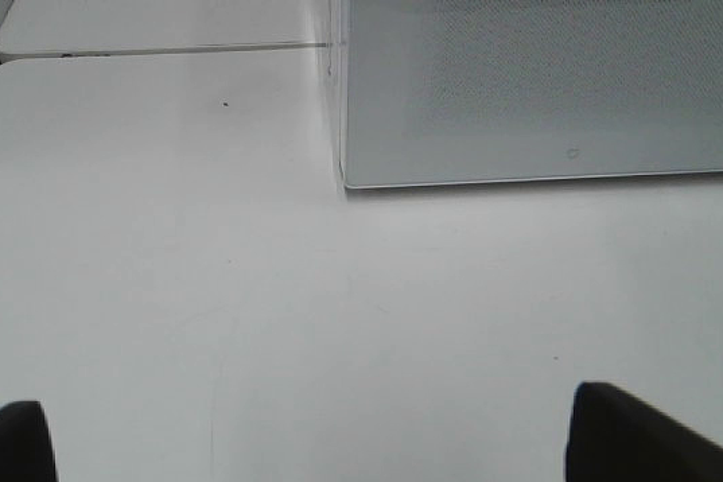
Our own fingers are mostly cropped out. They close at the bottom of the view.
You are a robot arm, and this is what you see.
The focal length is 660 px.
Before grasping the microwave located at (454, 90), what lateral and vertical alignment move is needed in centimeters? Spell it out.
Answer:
right by eleven centimetres, up by four centimetres
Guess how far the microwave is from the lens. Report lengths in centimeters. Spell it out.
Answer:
forty-seven centimetres
